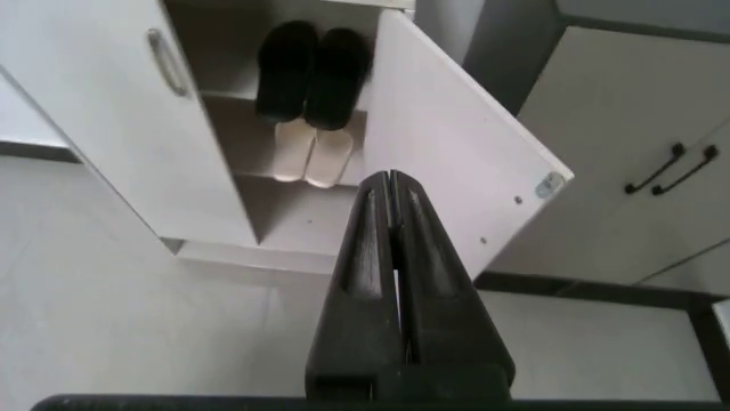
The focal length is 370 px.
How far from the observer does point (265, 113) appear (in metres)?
0.610

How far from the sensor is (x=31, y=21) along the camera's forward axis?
47.5 centimetres

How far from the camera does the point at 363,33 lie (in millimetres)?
657

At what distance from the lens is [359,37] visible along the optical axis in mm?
654

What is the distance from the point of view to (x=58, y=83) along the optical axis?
1.873 ft

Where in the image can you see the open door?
(456, 148)
